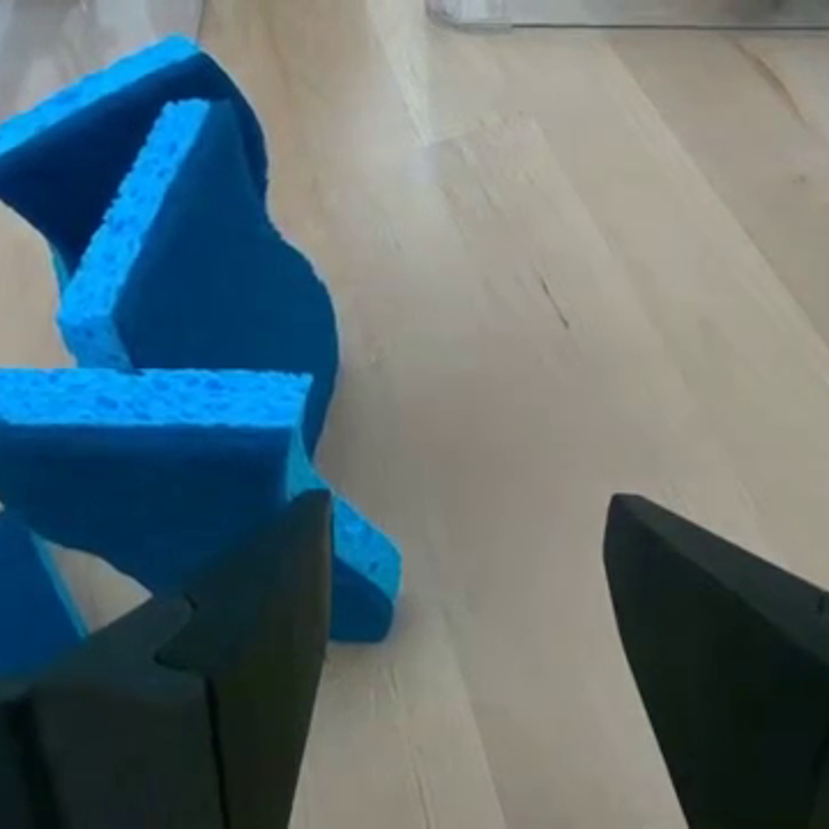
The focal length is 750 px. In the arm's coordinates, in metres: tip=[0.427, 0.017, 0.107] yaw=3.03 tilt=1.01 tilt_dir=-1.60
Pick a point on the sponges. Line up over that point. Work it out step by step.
Sponges: at (160, 346)
Where the gripper would land: (493, 720)
Offset right in the picture: about -0.062 m
Offset up in the picture: about 0.054 m
Picture right, in the arm's axes = (cos(yaw), sin(yaw)) = (cos(3.03), sin(3.03)) = (-0.994, 0.111)
Picture up, in the arm's axes = (-sin(yaw), cos(yaw)) = (-0.111, -0.994)
Move = offset right * picture right + offset up * picture up = -0.062 * (-0.994, 0.111) + 0.054 * (-0.111, -0.994) = (0.056, -0.061) m
Goal = tip + move = (0.427, 0.017) + (0.056, -0.061) = (0.483, -0.044) m
Distance to move = sqrt(0.056^2 + (-0.061)^2) = 0.083 m
Lined up to begin with (within 0.02 m)? 0.083 >= 0.02, so no
